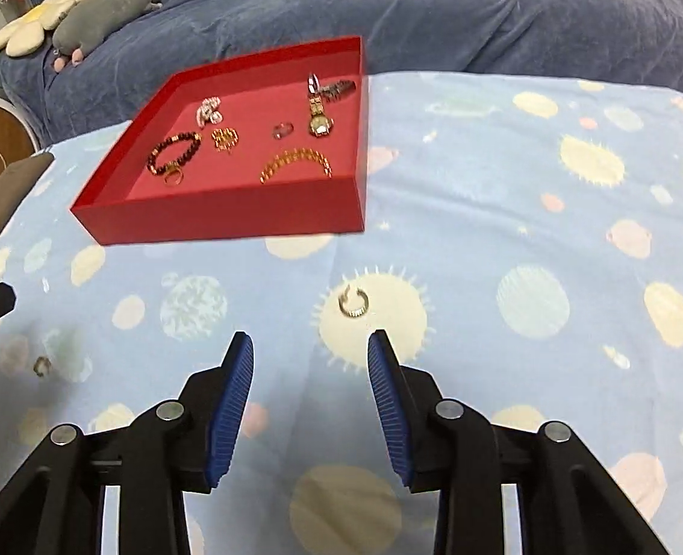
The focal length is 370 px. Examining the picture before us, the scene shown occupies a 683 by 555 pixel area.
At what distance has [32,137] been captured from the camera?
33.68 inches

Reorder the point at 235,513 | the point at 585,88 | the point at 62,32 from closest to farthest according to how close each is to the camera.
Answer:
the point at 235,513
the point at 585,88
the point at 62,32

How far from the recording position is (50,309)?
0.252m

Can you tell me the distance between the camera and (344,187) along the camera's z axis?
0.211 metres

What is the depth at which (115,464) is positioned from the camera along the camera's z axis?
0.210 ft

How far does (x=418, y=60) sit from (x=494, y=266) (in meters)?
0.647

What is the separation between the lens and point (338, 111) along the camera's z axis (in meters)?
0.334

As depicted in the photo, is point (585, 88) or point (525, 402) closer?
point (525, 402)

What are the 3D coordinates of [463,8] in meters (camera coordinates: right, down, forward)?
(0.269, -0.544, 0.590)

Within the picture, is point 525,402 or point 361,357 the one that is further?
point 361,357

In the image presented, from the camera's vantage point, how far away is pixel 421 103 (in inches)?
12.49

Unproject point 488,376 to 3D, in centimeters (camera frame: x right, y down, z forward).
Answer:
(7.6, 5.2, 17.8)

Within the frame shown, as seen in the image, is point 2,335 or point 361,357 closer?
point 361,357

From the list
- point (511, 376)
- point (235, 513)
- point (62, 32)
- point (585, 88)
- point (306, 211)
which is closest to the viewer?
point (235, 513)

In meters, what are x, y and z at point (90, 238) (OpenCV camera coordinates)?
(-0.238, -0.032, 0.294)

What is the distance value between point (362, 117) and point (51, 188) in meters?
0.418

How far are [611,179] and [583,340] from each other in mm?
149

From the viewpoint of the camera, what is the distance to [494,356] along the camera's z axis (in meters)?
0.183

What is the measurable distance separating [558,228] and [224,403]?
9.01 inches

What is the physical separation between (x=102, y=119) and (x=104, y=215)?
890 mm

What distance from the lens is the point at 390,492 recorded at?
153 mm

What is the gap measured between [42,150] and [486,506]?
74.2 centimetres

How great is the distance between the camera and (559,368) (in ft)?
0.560
